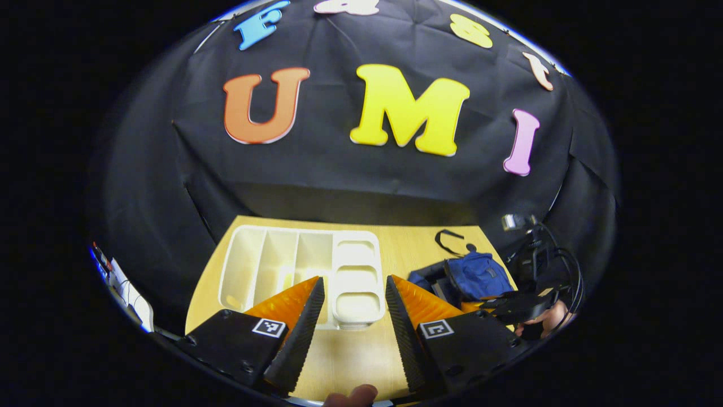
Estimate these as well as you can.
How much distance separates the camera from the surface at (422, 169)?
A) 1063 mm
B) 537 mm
B
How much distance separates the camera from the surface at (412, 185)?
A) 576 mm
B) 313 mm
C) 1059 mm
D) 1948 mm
A
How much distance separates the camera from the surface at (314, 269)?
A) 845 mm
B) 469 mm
B
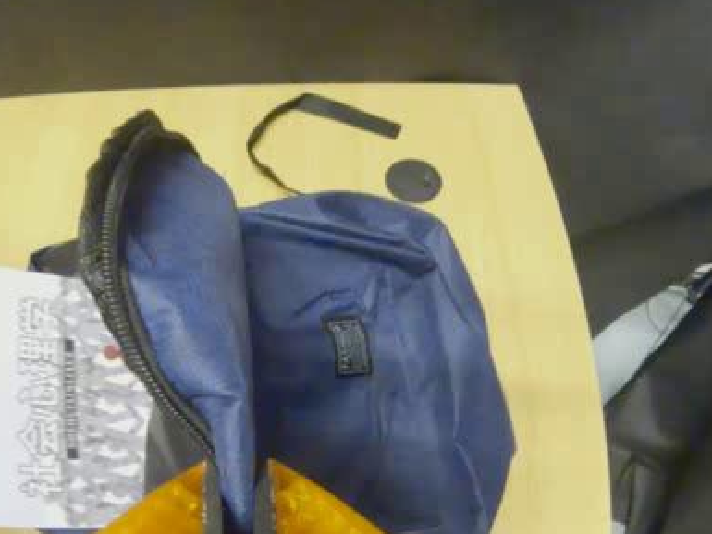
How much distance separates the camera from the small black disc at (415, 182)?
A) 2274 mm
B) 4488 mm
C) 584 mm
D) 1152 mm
C
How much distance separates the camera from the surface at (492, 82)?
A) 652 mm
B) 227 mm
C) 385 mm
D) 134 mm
A
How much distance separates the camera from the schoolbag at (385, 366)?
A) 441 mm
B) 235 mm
A
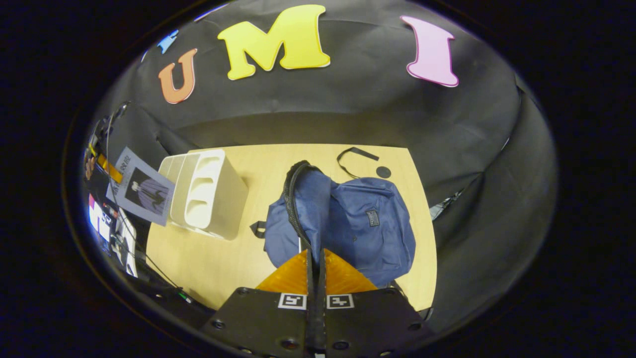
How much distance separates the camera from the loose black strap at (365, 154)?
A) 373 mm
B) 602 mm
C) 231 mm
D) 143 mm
B
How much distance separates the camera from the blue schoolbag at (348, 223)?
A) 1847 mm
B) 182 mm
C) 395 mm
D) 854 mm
C
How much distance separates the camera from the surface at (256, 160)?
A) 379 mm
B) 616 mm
B
